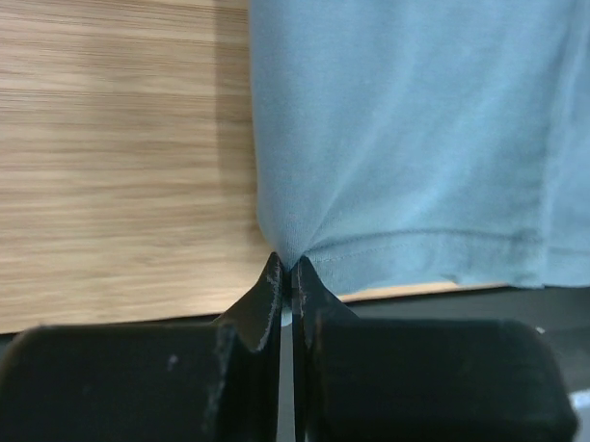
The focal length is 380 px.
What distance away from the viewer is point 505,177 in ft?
0.595

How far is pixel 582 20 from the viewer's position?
15.5 centimetres

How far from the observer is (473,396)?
0.099 ft

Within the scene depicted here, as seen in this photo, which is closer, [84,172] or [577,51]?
[84,172]

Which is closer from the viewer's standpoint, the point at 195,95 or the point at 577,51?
the point at 195,95

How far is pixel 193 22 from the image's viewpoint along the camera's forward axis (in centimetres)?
12.4

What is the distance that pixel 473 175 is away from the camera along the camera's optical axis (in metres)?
0.177

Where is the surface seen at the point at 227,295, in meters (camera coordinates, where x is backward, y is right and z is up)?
(-0.176, -0.031, -0.034)

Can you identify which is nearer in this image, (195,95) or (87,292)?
(195,95)

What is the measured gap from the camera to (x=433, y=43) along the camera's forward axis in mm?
145

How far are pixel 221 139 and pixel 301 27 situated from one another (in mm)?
49

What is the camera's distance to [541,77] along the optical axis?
16.3 centimetres

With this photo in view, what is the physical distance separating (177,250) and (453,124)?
0.426 ft

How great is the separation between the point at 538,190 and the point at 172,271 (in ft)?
0.593

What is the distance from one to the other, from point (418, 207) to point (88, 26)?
0.476 ft

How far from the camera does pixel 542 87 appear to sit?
165 millimetres

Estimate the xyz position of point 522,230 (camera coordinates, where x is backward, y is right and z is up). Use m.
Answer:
(-0.195, 0.119, -0.005)

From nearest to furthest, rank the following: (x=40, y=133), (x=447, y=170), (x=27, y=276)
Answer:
1. (x=40, y=133)
2. (x=27, y=276)
3. (x=447, y=170)

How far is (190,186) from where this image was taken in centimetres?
14.9

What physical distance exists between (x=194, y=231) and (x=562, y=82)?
174 mm

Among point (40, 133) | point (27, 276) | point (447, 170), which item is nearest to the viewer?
point (40, 133)

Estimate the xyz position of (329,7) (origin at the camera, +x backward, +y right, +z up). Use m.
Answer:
(-0.130, 0.012, 0.074)

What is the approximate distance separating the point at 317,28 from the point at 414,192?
8.0 cm
